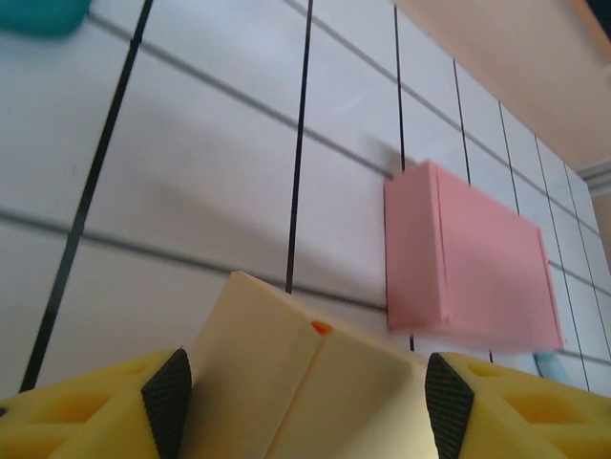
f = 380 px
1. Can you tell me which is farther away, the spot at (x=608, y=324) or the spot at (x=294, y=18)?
The spot at (x=608, y=324).
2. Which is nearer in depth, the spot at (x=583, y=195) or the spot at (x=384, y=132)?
The spot at (x=384, y=132).
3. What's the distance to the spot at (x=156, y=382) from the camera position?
3.0 in.
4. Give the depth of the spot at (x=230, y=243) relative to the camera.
7.2 in.
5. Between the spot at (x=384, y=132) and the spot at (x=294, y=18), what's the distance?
4.1 in.
